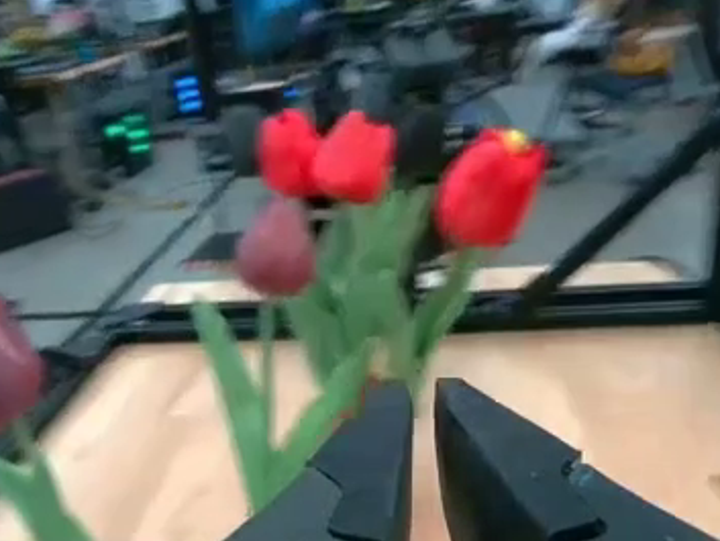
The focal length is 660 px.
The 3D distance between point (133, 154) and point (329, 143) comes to 17 ft.
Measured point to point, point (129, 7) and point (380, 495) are 19 ft apart.
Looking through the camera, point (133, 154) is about 17 ft away.
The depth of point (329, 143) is 1 ft.
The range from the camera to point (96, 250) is 12 ft.
